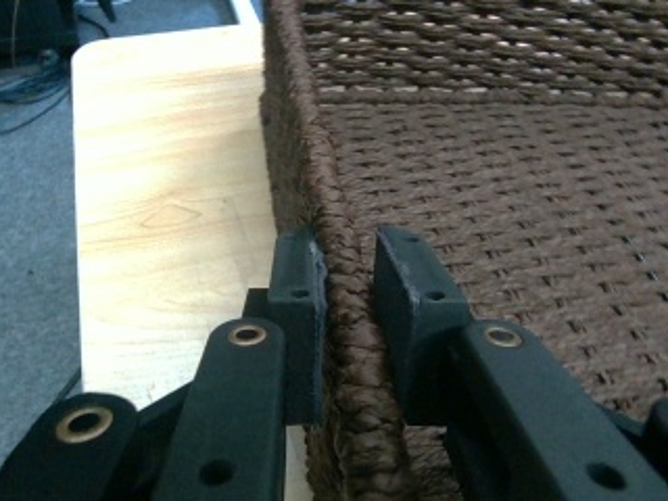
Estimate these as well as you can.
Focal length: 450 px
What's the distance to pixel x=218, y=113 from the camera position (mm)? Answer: It's 295 millimeters away.
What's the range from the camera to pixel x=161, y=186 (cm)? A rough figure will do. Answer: Somewhere near 25 centimeters.
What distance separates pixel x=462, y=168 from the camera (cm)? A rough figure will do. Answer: 26 centimeters, roughly.
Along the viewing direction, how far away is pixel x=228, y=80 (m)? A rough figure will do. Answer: Depth: 0.32 meters.
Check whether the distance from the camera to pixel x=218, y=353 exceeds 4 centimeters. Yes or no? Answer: yes
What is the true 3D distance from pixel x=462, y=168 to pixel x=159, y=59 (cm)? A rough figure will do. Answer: Looks like 23 centimeters.
